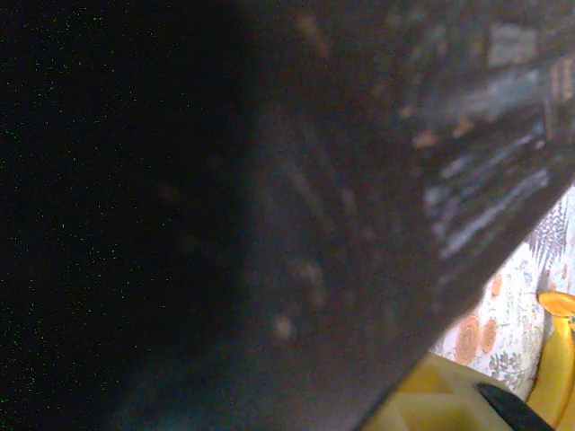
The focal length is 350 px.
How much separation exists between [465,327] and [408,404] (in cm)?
20.9

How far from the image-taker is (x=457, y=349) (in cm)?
23.3

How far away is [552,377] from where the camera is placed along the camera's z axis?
0.354m

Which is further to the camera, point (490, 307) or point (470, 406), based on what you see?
point (490, 307)

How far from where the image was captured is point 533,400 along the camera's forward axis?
1.142 ft

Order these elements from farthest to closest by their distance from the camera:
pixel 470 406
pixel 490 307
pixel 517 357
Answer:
pixel 517 357, pixel 490 307, pixel 470 406

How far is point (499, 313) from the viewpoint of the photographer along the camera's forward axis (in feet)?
0.925

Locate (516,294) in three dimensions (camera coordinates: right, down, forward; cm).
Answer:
(19.8, 6.9, 30.5)

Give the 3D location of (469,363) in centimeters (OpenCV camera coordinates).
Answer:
(12.9, 10.6, 25.0)

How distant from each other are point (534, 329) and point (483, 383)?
0.368 metres

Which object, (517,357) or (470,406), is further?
(517,357)

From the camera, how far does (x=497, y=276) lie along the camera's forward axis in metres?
0.269

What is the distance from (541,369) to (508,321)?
0.127 meters

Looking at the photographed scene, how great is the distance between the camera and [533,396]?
35.3 centimetres

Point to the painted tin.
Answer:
[467,162]

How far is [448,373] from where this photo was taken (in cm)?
6.6

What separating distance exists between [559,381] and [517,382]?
0.054m

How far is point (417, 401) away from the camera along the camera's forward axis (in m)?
0.060
